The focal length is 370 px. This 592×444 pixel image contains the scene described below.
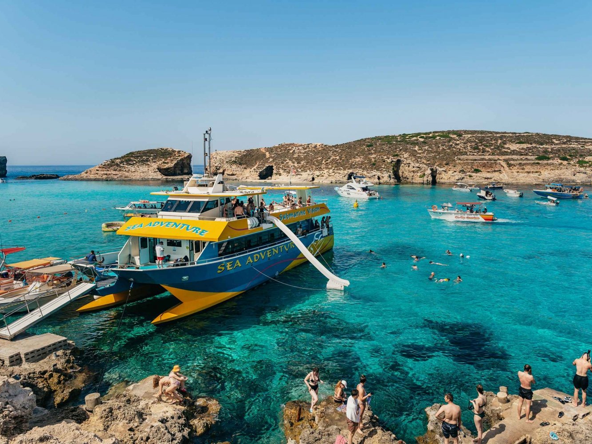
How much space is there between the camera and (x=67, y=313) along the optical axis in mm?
19365

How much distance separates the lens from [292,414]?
1113 cm

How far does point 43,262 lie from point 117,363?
11.7 metres

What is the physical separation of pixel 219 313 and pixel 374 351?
8.18 meters

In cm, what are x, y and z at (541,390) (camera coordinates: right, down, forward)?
(793, 545, 1173)

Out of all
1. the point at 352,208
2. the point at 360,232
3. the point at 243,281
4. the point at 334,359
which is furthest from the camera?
the point at 352,208

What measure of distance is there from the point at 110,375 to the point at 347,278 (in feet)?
51.1

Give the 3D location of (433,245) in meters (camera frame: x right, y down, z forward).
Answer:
(12.98, 2.23, 34.61)

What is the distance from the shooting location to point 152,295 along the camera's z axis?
21.3m

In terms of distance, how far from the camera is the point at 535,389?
41.0 feet

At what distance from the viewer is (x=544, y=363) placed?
14308 millimetres

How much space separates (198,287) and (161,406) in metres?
7.77

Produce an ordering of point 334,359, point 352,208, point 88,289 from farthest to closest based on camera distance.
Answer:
point 352,208
point 88,289
point 334,359

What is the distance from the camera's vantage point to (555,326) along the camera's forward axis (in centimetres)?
1756

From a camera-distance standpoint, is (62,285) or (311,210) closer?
(62,285)

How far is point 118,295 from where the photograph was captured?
65.7ft

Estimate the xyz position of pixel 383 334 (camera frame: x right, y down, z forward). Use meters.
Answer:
(4.00, 5.15, 16.75)

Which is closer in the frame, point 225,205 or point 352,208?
point 225,205

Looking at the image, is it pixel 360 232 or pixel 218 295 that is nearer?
pixel 218 295

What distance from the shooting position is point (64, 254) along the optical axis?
3005 cm

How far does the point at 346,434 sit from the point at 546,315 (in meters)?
14.8

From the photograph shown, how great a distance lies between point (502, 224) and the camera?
148 ft

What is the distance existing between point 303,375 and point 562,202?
228 ft
